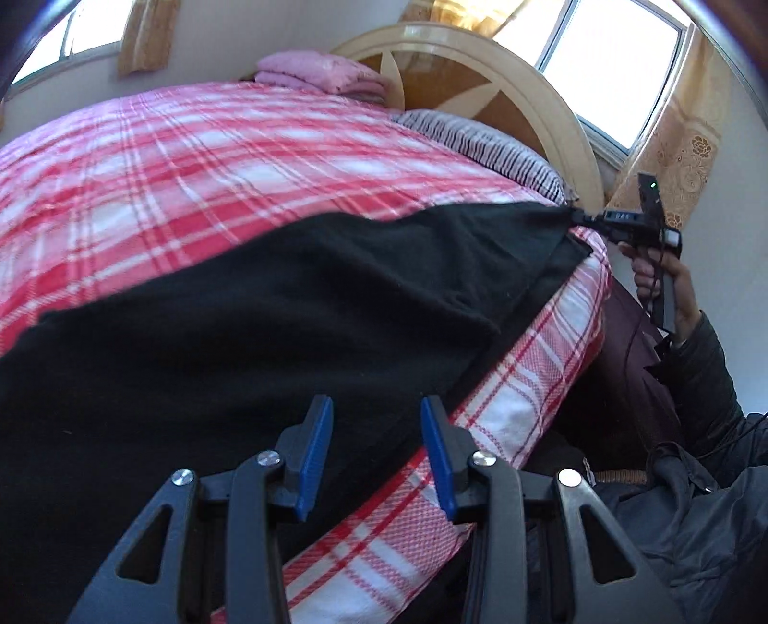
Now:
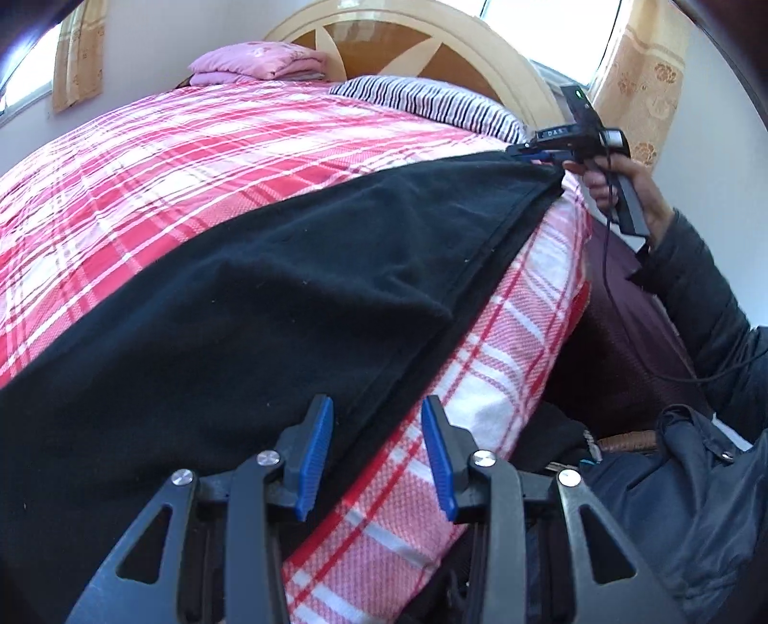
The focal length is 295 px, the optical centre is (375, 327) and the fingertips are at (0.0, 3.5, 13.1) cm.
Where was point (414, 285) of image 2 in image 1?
[471, 307]
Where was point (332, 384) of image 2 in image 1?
[394, 376]
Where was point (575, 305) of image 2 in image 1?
[589, 350]
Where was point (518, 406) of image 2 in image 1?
[538, 418]
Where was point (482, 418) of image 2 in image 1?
[512, 420]
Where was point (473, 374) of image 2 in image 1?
[508, 385]
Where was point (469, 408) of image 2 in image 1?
[504, 410]
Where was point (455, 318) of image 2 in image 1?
[501, 335]
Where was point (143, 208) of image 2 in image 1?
[232, 188]
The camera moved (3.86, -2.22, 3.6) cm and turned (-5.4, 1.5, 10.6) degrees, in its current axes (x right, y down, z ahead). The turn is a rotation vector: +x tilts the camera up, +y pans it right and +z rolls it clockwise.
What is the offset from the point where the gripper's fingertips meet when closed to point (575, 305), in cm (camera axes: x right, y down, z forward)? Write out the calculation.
Same point in image 1: (589, 350)
Lens distortion: noticeable, but triangulation still works here
Without the rotation = (589, 350) rotated by (5.4, -1.5, -10.6) degrees = (576, 284)
Parallax in y = 284 − 305 = -21 px
Pixels from centre = 284 − 327 = -43 px
Depth = (focal length × move down − pixels from centre × move ahead) / parallax = (295 × (-2.22) − (-43) × 3.6) / (-21) = (-654.9 − (-154.8)) / (-21) = -500.1 / (-21) = 23.8 cm
Right of the camera ≈ 19.5 cm
Down from the camera ≈ -2.2 cm
From the fingertips = (right, down, depth) − fingertips = (19.5, -2.2, 23.8) − (0.0, 3.5, 13.1) = (19.5, -5.7, 10.7) cm
If I closed now, would that point be between the fingertips? no
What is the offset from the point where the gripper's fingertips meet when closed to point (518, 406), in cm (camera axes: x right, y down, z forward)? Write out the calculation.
Same point in image 1: (538, 418)
Lens distortion: noticeable, but triangulation still works here
Without the rotation = (538, 418) rotated by (5.4, -1.5, -10.6) degrees = (536, 358)
Parallax in y = 358 − 406 = -48 px
Pixels from centre = 358 − 327 = 31 px
Depth = (focal length × move down − pixels from centre × move ahead) / parallax = (295 × (-2.22) − 31 × 3.6) / (-48) = (-654.9 − 111.6) / (-48) = -766.5 / (-48) = 16.0 cm
Right of the camera ≈ 8.7 cm
Down from the camera ≈ 4.8 cm
From the fingertips = (right, down, depth) − fingertips = (8.7, 4.8, 16.0) − (0.0, 3.5, 13.1) = (8.7, 1.3, 2.9) cm
If I closed now, would that point be between the fingertips? no
